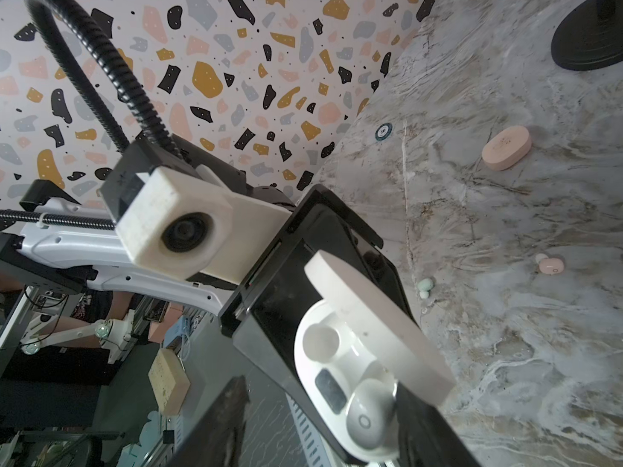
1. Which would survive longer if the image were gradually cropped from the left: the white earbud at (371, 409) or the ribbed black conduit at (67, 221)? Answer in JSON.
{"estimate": "the white earbud"}
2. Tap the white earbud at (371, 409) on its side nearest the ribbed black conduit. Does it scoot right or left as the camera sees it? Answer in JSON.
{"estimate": "right"}
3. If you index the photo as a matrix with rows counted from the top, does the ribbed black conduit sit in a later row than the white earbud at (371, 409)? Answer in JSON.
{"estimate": "no"}
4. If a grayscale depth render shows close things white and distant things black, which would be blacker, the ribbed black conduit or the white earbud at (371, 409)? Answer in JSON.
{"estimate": "the ribbed black conduit"}
